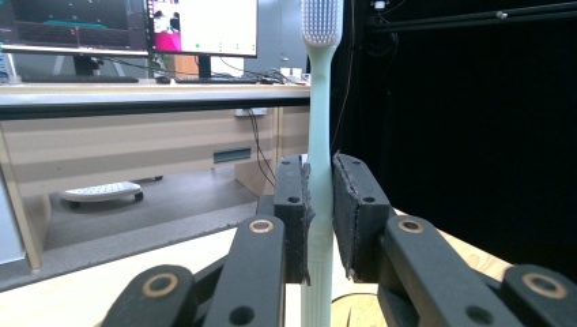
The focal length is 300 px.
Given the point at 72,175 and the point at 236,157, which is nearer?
the point at 72,175

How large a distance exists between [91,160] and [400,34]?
1.465m

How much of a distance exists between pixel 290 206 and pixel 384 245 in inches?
1.04

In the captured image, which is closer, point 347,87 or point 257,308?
point 257,308

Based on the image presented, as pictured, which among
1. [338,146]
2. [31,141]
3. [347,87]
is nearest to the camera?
[31,141]

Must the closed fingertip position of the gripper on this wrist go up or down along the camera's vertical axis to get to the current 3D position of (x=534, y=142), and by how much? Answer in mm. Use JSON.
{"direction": "up", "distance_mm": 73}

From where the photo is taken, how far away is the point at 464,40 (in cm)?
109.3

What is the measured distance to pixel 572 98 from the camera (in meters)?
0.858

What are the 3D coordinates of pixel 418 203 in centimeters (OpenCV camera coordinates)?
(61.1, 19.0, 136.6)

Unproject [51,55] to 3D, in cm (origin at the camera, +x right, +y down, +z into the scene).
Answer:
(-115.1, -52.5, 142.4)

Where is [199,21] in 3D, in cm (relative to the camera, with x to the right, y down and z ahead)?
(-48.3, -77.9, 161.1)

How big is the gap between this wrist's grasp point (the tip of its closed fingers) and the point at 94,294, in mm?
339

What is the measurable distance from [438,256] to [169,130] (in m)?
1.445

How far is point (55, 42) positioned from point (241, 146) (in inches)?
40.02

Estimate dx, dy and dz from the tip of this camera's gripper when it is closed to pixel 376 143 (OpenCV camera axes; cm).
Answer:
(45.8, -10.8, 143.8)

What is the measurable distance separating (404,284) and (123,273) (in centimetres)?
39.0

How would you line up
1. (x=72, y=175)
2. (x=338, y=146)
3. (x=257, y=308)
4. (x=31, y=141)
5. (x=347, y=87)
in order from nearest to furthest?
(x=257, y=308)
(x=31, y=141)
(x=72, y=175)
(x=347, y=87)
(x=338, y=146)

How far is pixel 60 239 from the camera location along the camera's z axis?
1.422 metres

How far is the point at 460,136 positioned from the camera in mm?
1153

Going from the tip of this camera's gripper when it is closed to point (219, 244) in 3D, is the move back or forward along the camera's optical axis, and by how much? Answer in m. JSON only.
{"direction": "forward", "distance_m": 0.315}

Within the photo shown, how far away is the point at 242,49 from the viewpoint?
1790 millimetres

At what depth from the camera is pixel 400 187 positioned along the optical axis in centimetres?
144.5

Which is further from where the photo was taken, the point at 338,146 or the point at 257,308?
the point at 338,146

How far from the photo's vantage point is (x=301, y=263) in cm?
8.2

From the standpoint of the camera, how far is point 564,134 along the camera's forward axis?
2.890 feet

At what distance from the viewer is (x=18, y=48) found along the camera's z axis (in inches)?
52.93

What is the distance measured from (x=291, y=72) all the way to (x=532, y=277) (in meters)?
2.091
